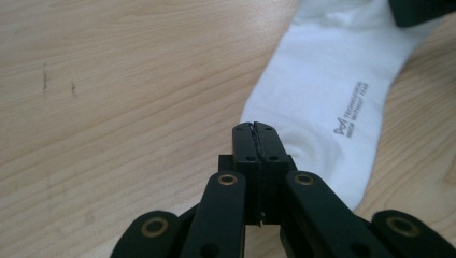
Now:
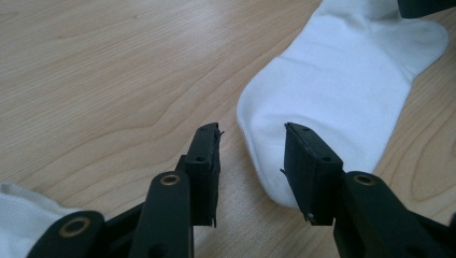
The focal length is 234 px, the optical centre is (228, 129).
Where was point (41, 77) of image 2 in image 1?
out of view
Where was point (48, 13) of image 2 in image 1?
out of view
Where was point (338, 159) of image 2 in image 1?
on the gripper
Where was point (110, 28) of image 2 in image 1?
out of view
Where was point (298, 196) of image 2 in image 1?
on the gripper
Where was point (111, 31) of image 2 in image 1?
out of view
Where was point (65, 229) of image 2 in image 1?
on the gripper
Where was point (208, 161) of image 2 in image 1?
on the gripper
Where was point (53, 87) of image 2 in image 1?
out of view
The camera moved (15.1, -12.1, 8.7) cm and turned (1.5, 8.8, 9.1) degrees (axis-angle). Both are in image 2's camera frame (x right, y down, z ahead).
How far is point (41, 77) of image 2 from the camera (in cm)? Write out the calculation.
Match in image 1: out of view, so can't triangulate
Depth: about 15.2 cm
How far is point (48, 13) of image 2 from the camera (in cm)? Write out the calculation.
Match in image 1: out of view, so can't triangulate
Depth: about 18.5 cm
